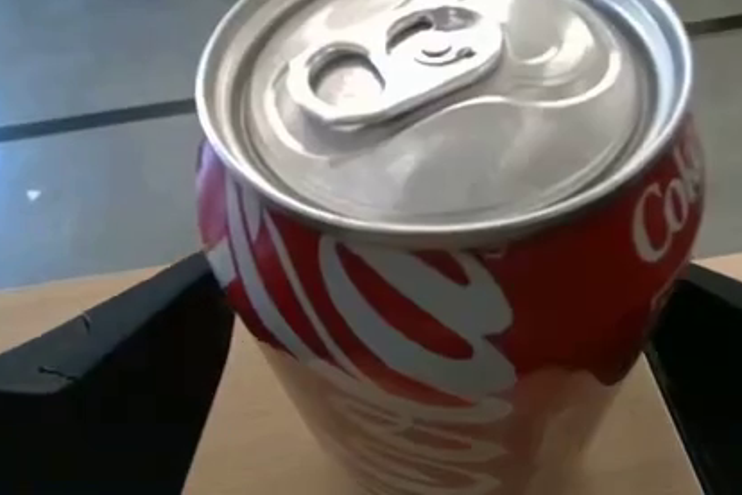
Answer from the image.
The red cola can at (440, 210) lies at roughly 7.2 cm from the camera.
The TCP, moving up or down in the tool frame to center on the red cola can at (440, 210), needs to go 2.6 cm up.
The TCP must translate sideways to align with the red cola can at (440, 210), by 0.5 cm left.
